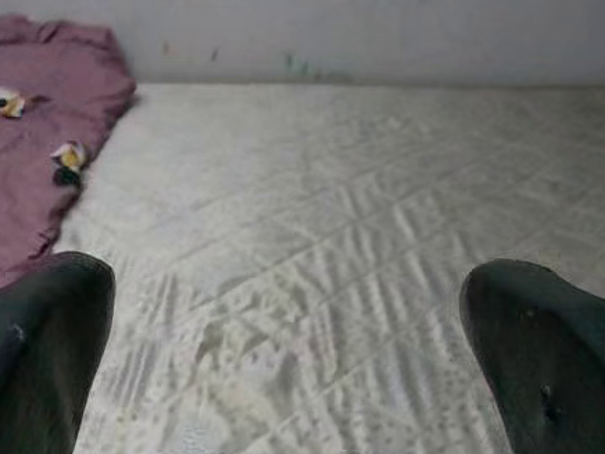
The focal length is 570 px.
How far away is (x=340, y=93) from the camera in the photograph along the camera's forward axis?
1.330 m

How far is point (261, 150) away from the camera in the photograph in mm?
1039

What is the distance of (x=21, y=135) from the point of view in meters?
0.981

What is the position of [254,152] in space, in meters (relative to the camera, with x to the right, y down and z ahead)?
(-0.089, -0.135, 1.032)

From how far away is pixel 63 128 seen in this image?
1004 millimetres

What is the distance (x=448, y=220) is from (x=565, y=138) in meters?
0.458

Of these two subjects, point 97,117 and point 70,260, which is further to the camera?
point 97,117

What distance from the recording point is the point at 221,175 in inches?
37.40

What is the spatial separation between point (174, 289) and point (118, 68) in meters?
0.742

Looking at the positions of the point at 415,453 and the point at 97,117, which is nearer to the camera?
the point at 415,453

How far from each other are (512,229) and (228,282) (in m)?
0.433

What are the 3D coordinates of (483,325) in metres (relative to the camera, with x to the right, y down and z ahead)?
(0.031, 0.017, 0.098)

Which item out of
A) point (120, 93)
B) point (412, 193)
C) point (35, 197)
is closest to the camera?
point (35, 197)

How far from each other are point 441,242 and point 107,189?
0.522 metres

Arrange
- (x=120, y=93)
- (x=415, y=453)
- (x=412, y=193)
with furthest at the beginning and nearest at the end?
(x=120, y=93) > (x=412, y=193) > (x=415, y=453)

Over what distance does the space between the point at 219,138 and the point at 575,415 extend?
41.11 inches

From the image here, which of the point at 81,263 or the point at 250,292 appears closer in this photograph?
the point at 81,263

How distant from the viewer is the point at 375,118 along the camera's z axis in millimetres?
1204

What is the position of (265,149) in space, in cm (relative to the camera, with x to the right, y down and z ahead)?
(-7.0, -14.2, 104.6)

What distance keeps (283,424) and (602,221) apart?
63.2cm

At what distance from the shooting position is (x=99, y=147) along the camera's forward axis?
1.008 meters

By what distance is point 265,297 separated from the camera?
0.681 metres

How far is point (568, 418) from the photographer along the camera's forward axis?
0.241ft
